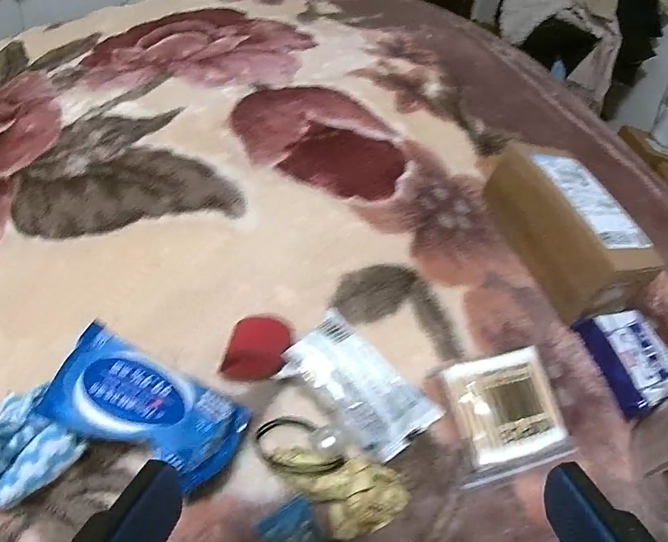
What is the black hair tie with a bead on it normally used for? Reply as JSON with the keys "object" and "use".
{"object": "hair tie", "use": "holding hair back or tying it up"}
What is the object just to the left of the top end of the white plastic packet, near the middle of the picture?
It is a small, red, rounded object that looks like a cap or lid.
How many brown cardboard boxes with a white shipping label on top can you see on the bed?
There is one brown cardboard box with a white label on the bed.
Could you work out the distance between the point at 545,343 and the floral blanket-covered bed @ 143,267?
32.7 centimeters
